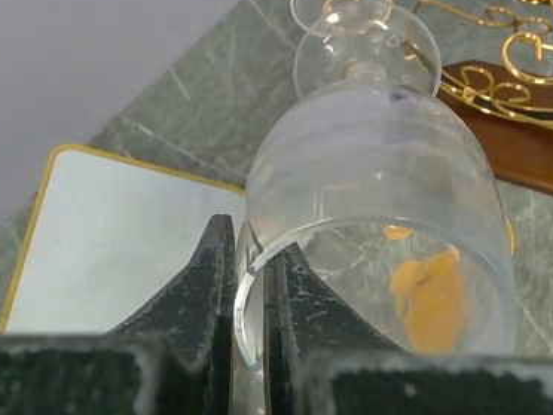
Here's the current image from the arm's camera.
Judge whether the spot at 293,220 lies more than 7.7 inches away from the camera.
(A) Yes
(B) No
(B)
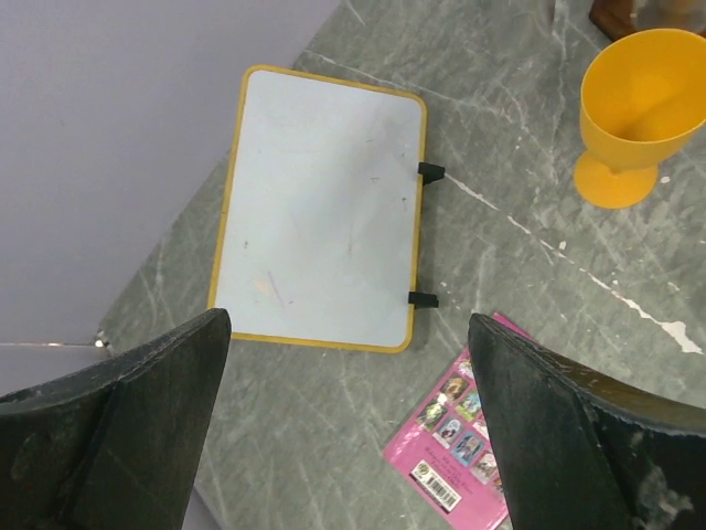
Judge whether the spot at 460,322 lies more than 8.8 inches away from the camera.
(A) No
(B) Yes
(B)
